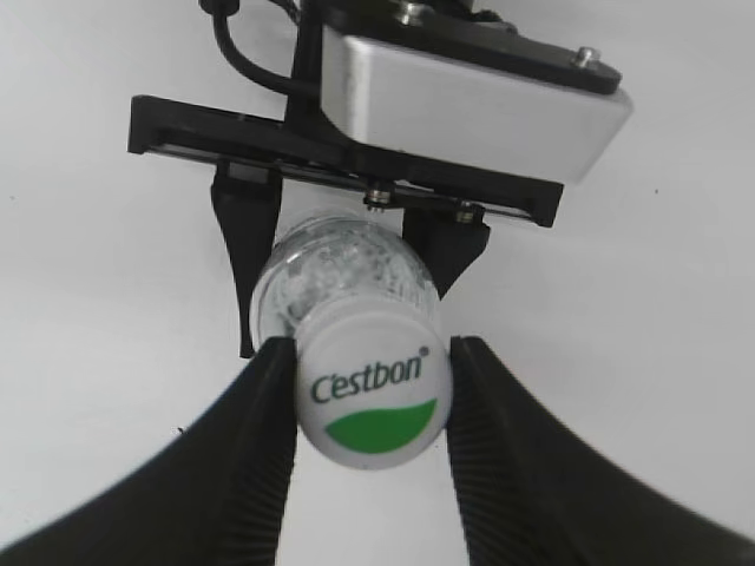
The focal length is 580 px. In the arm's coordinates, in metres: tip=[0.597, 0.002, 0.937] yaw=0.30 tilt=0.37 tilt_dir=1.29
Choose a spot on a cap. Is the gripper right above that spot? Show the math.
Cap: pixel (374, 395)
Spot straight below the gripper: (375, 383)
Gap right in the picture ≈ -0.004 m
Gap up in the picture ≈ 0.002 m
Picture right, in the arm's axes = (cos(yaw), sin(yaw)) = (cos(0.30), sin(0.30)) = (0.955, 0.296)
Picture up, in the arm's axes = (-sin(yaw), cos(yaw)) = (-0.296, 0.955)
Move = gap right * picture right + gap up * picture up = -0.004 * (0.955, 0.296) + 0.002 * (-0.296, 0.955) = (-0.004, 0.001) m
Goal = tip + move = (0.597, 0.002) + (-0.004, 0.001) = (0.593, 0.003) m
Distance to move = sqrt((-0.004)^2 + 0.001^2) = 0.004 m
Lined up (within 0.02 m)? 0.004 < 0.02, so yes
